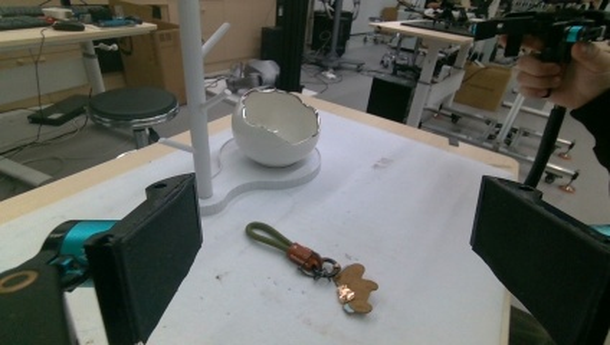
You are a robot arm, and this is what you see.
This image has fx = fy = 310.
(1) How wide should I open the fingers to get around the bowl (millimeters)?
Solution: ~133 millimetres
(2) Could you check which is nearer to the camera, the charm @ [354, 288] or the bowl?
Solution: The charm
